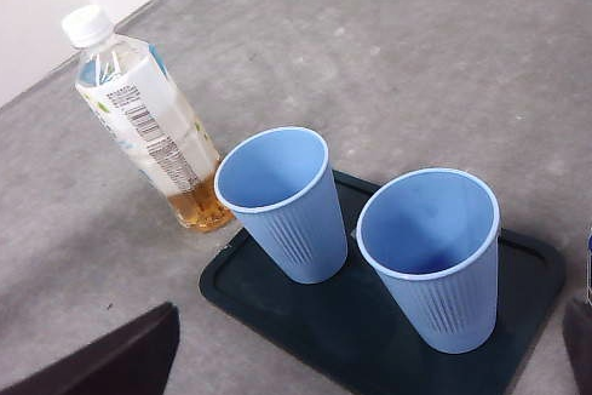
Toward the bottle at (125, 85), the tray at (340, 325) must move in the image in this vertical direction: up.
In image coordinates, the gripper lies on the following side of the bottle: right.
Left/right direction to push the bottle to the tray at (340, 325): right.
